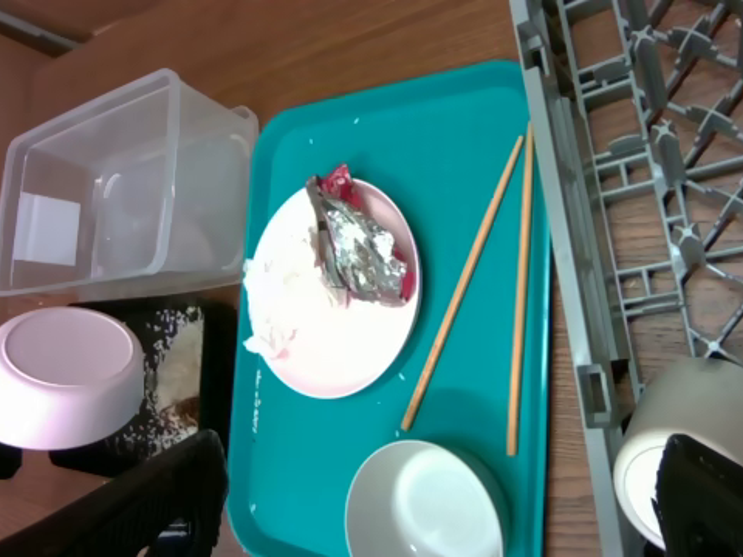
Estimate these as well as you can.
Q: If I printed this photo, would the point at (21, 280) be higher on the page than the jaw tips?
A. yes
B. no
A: A.
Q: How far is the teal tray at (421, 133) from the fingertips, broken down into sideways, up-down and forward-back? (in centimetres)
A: left by 1.8 cm, up by 0.6 cm and forward by 35.7 cm
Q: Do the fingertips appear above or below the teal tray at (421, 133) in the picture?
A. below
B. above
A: A.
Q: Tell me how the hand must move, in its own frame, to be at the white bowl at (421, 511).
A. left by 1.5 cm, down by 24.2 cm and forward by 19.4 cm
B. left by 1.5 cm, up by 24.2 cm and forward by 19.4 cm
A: A.
